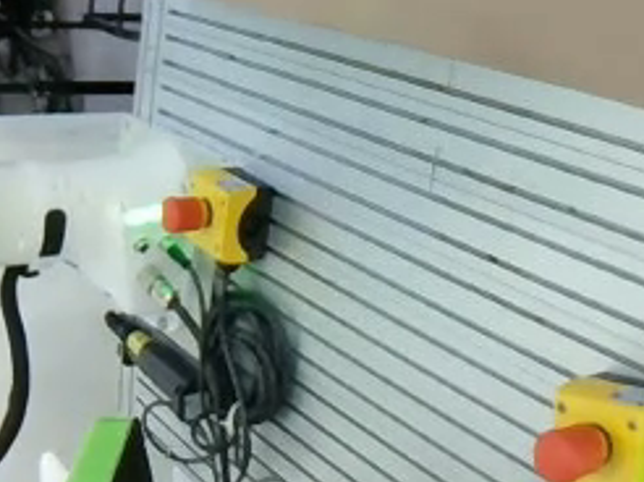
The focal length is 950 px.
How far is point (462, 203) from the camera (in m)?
0.774
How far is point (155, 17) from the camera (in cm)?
111.7
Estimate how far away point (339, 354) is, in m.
0.905
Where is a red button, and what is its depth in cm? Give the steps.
Position in the image: (572, 451)
Edges: (535, 455), (608, 455)
Apparent size = 608 - 535 = 73 px
True size ≈ 4.8 cm
Distance = focal length · true size / apparent size = 950 · 4.8 / 73 = 62.5 cm
